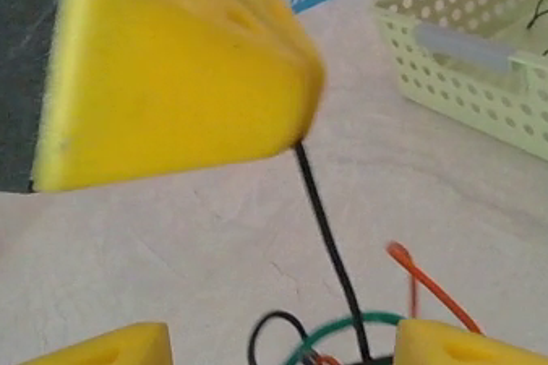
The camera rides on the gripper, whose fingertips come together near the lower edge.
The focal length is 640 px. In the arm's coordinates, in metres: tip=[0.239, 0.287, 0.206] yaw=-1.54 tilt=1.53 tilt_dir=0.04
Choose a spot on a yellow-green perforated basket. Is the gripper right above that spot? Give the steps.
Yellow-green perforated basket: at (470, 62)
Where the gripper would land: below the picture
Gap right in the picture ≈ 0.094 m
Gap up in the picture ≈ 0.287 m
Picture right, in the arm's axes = (cos(yaw), sin(yaw)) = (cos(-1.54), sin(-1.54)) = (0.031, -1.000)
Picture up, in the arm's axes = (-sin(yaw), cos(yaw)) = (1.000, 0.031)
Move = gap right × picture right + gap up × picture up = 0.094 × (0.031, -1.000) + 0.287 × (1.000, 0.031) = (0.290, -0.085) m
New position = tip + move = (0.239, 0.287) + (0.290, -0.085) = (0.529, 0.202) m
Distance to move = √(0.290² + (-0.085)²) = 0.302 m
Lined up (within 0.02 m)? 0.302 ≥ 0.02, so no
